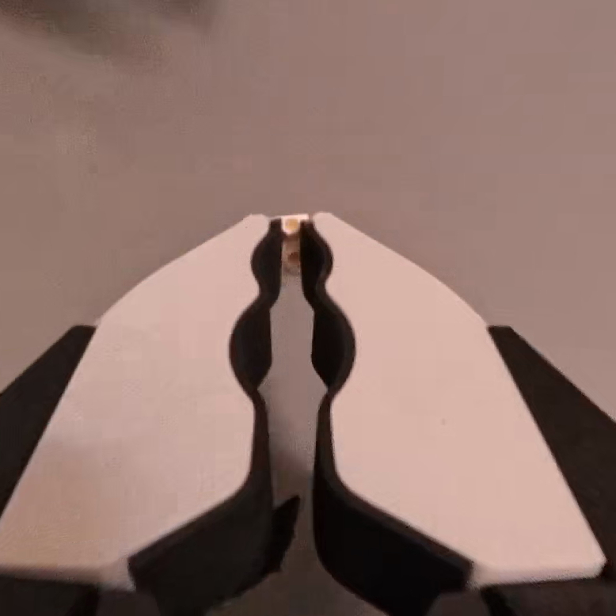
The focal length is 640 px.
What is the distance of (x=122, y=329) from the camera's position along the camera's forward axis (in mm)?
94

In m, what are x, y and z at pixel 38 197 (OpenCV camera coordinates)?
(-0.099, -0.041, 0.227)

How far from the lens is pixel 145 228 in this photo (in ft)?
0.718

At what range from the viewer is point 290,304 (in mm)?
204

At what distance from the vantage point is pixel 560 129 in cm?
22.6

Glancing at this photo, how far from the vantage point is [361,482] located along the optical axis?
7.4 centimetres

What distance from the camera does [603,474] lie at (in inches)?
2.97

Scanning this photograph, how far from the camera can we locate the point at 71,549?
0.066 m

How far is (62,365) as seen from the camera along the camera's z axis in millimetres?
88

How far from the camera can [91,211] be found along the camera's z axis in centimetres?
22.3
